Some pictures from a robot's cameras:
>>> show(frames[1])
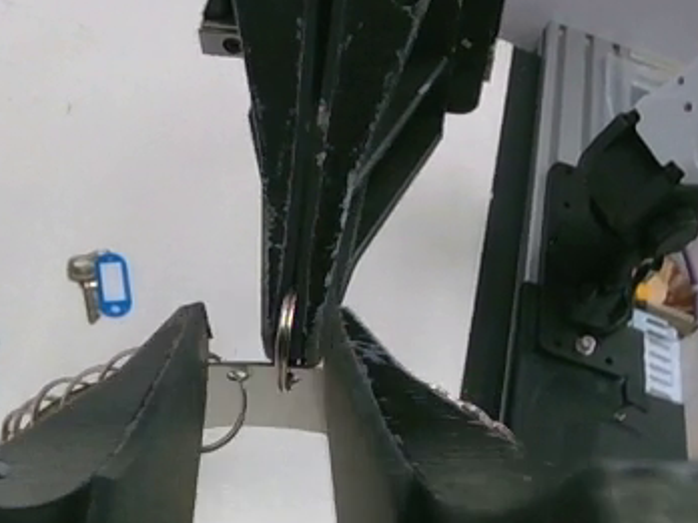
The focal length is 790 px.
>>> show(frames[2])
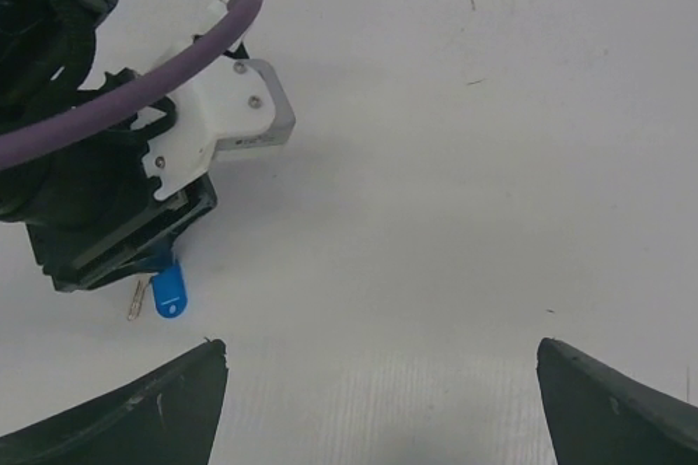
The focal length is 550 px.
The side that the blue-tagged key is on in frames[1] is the left.
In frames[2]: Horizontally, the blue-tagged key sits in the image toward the left.
